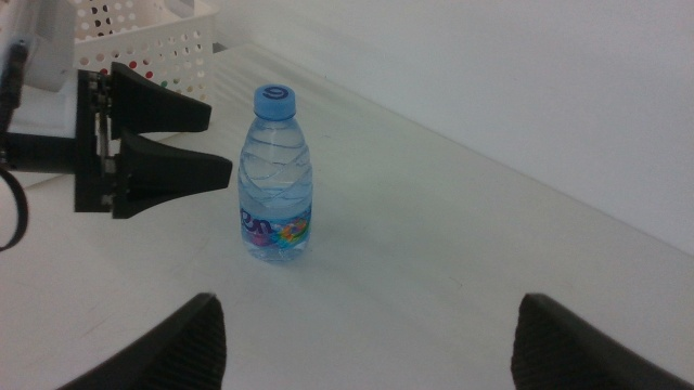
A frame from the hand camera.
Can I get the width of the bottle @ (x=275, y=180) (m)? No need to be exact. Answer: 0.06
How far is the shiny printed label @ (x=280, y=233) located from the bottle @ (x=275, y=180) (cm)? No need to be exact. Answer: 5
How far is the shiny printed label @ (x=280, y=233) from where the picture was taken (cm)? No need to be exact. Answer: 43
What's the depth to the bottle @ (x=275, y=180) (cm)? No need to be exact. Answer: 40
